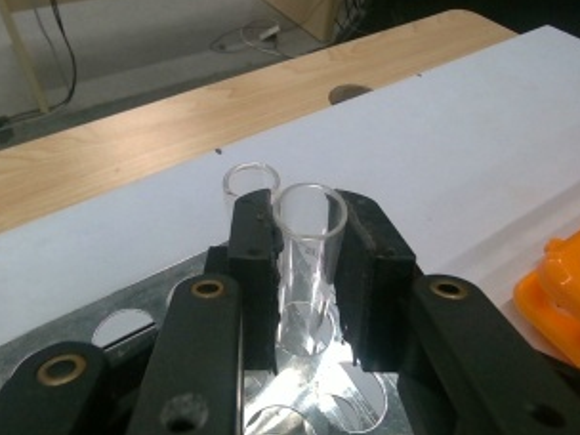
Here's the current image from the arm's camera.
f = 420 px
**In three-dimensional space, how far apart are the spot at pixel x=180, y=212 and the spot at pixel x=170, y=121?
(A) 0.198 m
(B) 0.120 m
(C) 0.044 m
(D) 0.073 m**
B

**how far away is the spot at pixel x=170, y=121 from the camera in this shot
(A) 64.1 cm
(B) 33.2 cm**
B

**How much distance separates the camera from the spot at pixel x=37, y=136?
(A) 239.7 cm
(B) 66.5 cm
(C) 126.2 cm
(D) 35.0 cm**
C

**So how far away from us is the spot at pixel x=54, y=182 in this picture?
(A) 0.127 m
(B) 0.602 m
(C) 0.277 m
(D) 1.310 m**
C

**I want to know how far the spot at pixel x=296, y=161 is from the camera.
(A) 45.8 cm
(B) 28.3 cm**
B

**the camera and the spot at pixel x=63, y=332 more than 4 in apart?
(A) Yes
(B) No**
A

